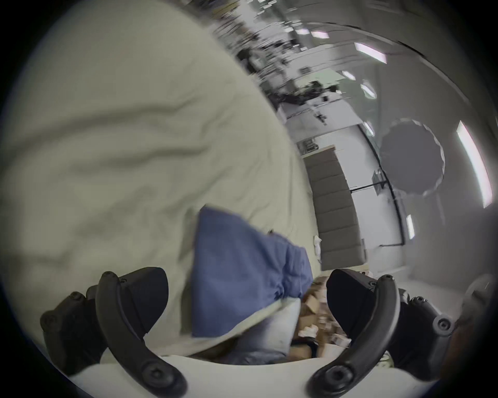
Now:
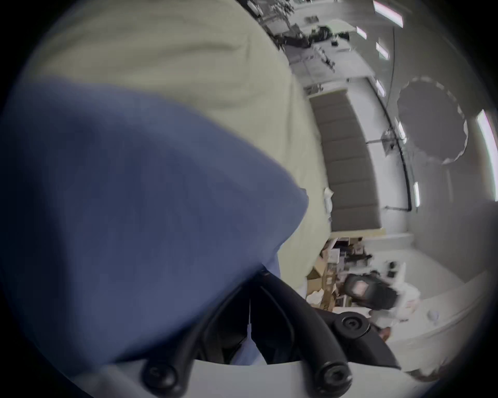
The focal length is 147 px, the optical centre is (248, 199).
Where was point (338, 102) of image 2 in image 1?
[328, 160]
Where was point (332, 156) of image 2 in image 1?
[321, 209]
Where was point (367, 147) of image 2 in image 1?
[352, 198]
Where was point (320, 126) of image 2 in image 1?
[312, 183]
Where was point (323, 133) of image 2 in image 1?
[314, 189]
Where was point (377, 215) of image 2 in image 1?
[360, 253]
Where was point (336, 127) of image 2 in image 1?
[325, 183]
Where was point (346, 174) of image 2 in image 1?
[333, 222]
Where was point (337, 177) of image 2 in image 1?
[326, 225]
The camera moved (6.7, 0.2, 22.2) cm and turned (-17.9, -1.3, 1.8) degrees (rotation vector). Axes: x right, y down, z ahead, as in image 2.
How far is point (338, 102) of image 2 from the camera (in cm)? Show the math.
Match in image 1: (328, 160)
Lens distortion: too large to triangulate
Depth ≈ 86.8 cm
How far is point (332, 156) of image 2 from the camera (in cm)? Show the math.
Match in image 1: (321, 209)
Lens distortion: too large to triangulate
Depth ≈ 90.4 cm
